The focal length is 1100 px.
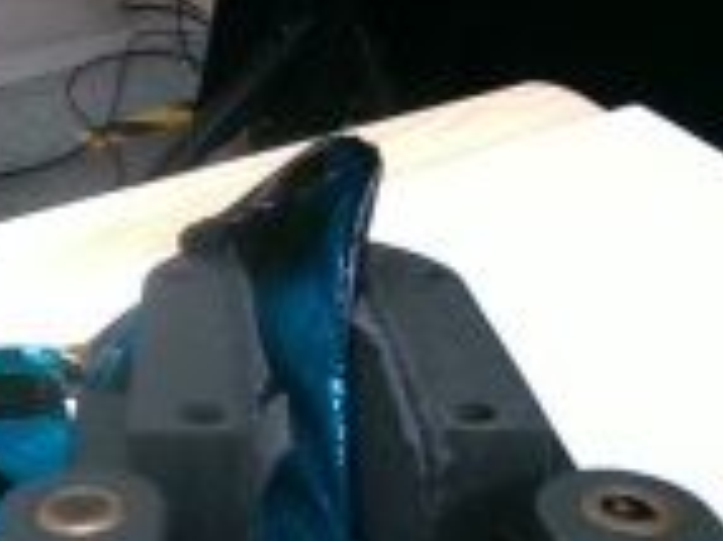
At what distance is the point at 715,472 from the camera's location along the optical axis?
40.7 centimetres

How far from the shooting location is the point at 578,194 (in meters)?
0.54

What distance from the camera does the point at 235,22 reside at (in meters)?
1.51

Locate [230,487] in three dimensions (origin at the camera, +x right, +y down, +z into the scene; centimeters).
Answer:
(-0.9, 1.5, 7.5)

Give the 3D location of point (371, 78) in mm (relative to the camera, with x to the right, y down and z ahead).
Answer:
(9, -280, 1619)

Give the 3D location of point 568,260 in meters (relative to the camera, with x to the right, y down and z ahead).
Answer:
(0.086, -0.004, 0.490)

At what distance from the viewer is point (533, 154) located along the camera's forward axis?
0.56m

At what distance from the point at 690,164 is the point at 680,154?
1.1 cm

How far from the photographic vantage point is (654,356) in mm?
452

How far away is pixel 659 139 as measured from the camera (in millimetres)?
610

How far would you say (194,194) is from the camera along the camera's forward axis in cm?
47.6

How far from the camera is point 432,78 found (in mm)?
1637

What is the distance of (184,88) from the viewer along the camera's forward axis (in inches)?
75.38
